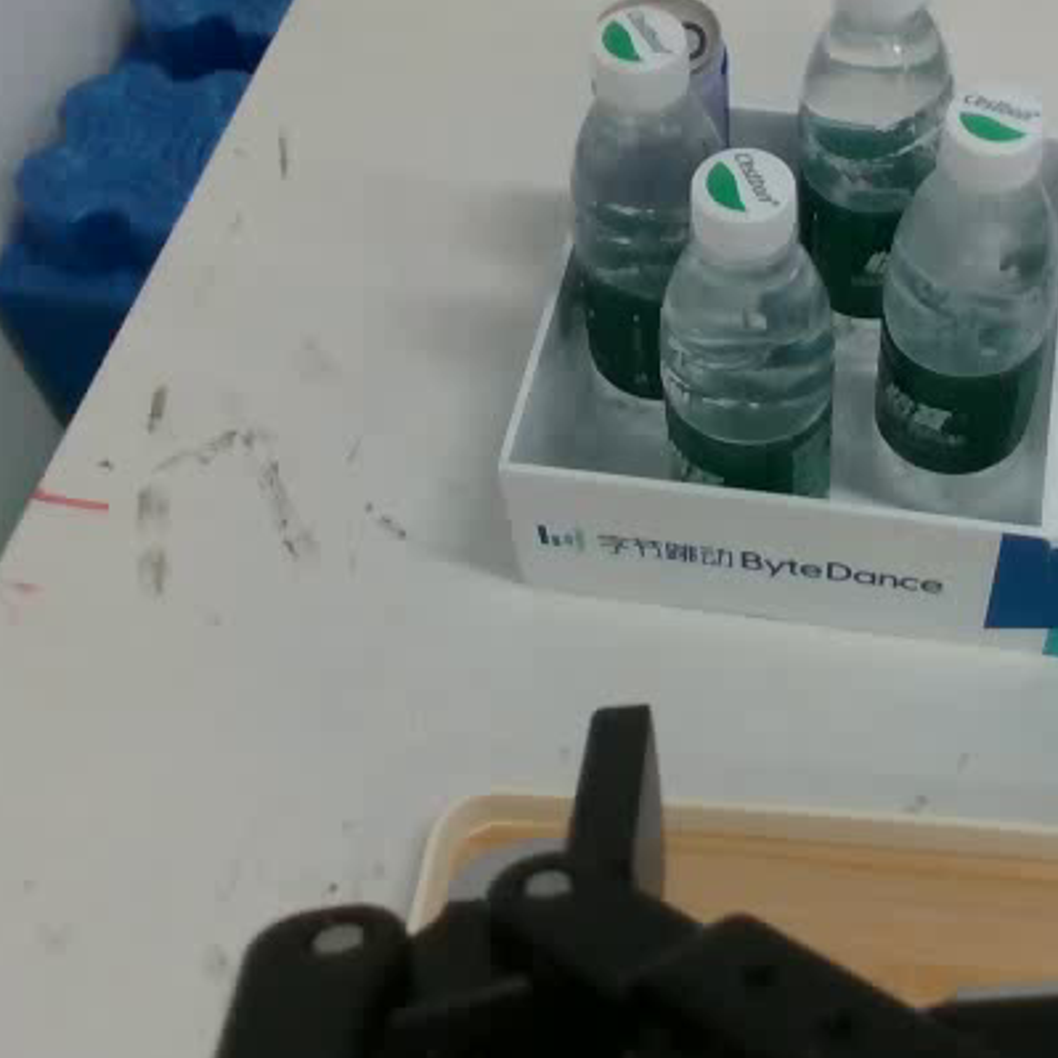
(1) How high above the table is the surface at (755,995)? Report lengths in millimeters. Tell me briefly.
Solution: The surface at (755,995) is 419 millimeters above the table.
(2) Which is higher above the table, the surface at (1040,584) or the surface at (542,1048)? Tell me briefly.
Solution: The one that's higher is the surface at (542,1048).
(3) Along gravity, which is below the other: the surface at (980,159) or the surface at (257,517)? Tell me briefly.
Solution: Of the surface at (980,159) and the surface at (257,517), the surface at (257,517) is lower.
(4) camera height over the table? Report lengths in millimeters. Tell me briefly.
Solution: The camera is 530 millimeters above the table.
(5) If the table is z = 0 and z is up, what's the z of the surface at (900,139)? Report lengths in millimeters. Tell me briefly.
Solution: Relative to the table, the height of the surface at (900,139) is 132 millimeters.
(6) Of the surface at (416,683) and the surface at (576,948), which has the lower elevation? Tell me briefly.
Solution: Of the surface at (416,683) and the surface at (576,948), the surface at (416,683) is lower.
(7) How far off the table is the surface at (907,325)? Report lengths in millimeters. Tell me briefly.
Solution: Relative to the table, the height of the surface at (907,325) is 112 millimeters.
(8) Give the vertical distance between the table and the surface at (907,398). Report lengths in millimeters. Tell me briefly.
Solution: Measured up from the table, the surface at (907,398) is at 76 millimeters.
